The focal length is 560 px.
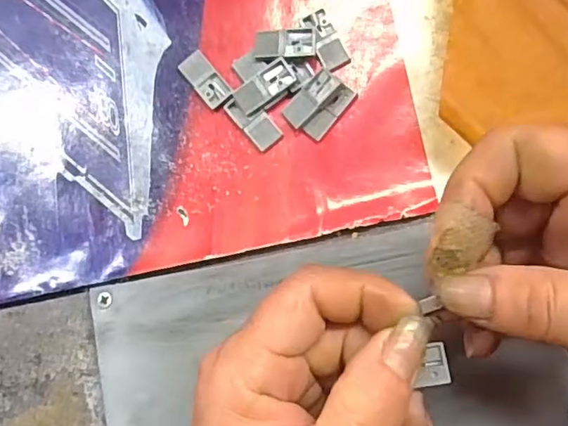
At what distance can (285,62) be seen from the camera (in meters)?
0.249

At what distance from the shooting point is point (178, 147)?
10.25 inches

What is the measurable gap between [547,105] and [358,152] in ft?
0.256

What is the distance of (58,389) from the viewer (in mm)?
259

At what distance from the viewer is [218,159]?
257mm

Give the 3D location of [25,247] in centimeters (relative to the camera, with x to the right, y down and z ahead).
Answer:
(-12.3, 1.6, 26.3)

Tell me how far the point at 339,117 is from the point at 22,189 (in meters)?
0.155

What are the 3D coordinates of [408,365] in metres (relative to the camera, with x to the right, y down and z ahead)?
(0.038, 0.047, 0.170)

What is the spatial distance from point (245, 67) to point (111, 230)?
99 mm

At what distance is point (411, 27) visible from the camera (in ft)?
0.823

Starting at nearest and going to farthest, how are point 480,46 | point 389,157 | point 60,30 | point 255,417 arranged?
1. point 255,417
2. point 480,46
3. point 389,157
4. point 60,30

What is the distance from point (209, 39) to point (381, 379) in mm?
176

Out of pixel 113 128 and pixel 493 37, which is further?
pixel 113 128

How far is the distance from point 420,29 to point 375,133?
5.1 cm

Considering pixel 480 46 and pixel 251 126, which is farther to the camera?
pixel 251 126

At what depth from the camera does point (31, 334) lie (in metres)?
0.262

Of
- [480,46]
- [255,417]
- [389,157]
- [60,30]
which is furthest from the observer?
[60,30]

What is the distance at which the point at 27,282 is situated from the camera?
0.842 feet

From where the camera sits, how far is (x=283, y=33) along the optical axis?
25.0cm

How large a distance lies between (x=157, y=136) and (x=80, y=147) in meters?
0.038

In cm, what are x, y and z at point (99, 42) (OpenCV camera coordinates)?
(-9.0, -8.3, 26.9)

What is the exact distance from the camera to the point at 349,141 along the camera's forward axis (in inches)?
9.86

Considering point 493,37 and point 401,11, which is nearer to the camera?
point 493,37
